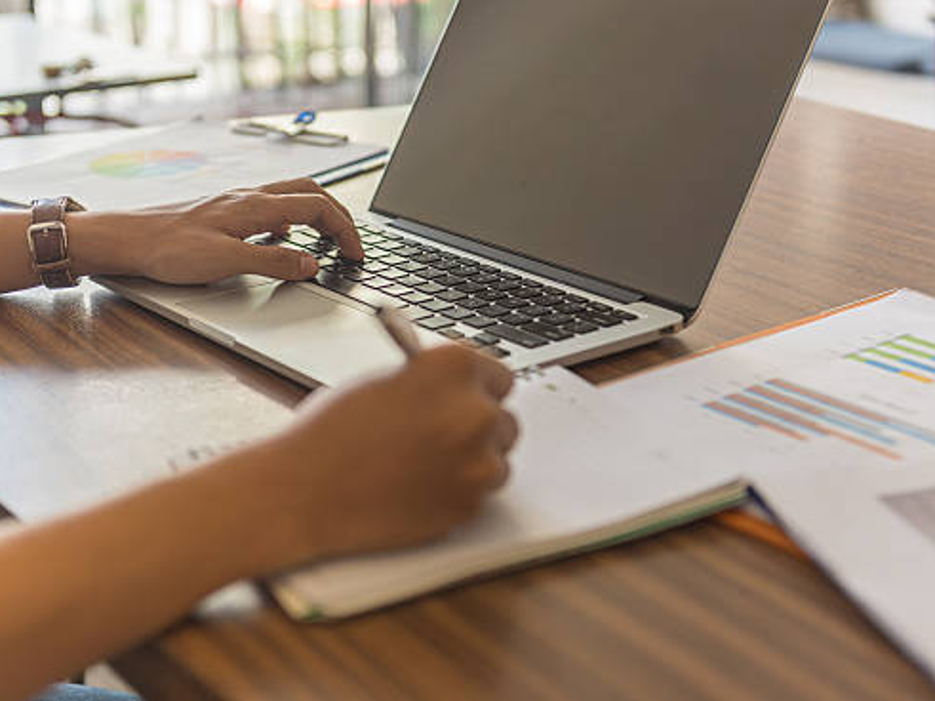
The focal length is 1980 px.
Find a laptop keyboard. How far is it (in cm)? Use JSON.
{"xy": [454, 292], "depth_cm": 121.1}
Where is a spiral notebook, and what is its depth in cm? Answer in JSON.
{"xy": [534, 509], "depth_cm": 96.4}
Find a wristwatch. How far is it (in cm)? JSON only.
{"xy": [52, 240], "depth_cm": 125.1}
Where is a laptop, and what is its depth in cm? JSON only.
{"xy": [547, 168], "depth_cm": 128.2}
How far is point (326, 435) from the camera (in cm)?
93.8
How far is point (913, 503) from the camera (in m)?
0.976
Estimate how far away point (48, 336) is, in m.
1.186
